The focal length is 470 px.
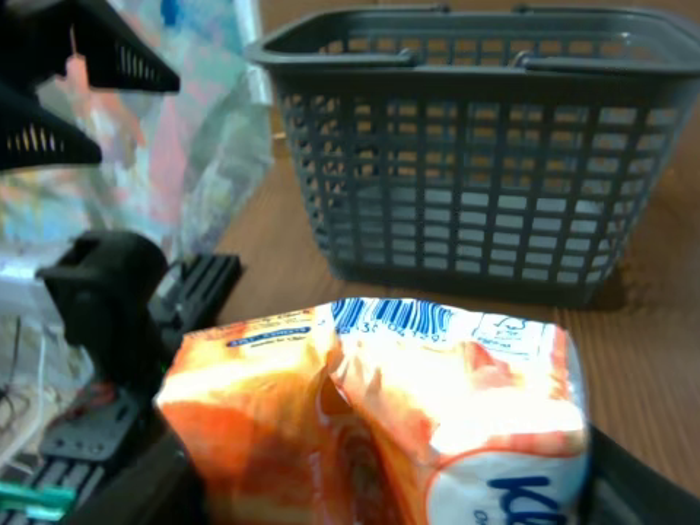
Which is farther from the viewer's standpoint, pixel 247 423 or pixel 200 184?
pixel 200 184

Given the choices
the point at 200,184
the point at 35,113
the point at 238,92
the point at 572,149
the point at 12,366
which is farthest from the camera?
the point at 12,366

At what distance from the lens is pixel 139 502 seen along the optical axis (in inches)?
2.41

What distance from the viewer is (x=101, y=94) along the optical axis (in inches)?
37.37

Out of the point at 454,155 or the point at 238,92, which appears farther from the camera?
the point at 238,92

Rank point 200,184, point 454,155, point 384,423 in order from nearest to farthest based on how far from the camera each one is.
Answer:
1. point 384,423
2. point 454,155
3. point 200,184

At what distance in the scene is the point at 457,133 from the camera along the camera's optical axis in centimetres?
41.8

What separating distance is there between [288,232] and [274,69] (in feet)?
1.038

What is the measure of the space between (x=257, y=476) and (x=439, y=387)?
0.032m

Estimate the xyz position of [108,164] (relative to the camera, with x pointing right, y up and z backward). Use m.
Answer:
(-0.522, 0.214, -1.039)

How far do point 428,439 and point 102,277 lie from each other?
1.238ft

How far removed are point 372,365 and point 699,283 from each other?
0.633 metres

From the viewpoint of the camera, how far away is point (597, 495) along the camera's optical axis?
0.197 ft

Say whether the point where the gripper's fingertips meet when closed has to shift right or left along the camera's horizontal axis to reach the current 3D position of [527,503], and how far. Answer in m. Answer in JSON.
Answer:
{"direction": "right", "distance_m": 0.021}

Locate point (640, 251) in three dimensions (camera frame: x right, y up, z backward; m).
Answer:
(0.384, 0.015, -0.607)

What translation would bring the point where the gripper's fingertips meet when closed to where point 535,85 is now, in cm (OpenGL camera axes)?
(14.5, 17.5, -27.3)

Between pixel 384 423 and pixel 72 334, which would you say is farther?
pixel 72 334

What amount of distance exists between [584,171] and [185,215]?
89.0 centimetres

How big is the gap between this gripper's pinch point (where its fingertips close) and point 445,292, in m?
0.474

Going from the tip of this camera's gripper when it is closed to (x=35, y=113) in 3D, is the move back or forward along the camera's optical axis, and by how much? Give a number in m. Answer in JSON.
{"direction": "forward", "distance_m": 0.161}

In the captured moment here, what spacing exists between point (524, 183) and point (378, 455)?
411 millimetres

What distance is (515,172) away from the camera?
0.420 meters

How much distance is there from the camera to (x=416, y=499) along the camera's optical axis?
67mm

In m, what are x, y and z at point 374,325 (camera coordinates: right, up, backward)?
(0.004, -0.011, -0.080)

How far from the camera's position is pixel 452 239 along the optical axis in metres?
0.494

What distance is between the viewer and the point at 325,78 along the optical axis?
0.413 m

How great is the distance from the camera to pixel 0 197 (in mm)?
1148
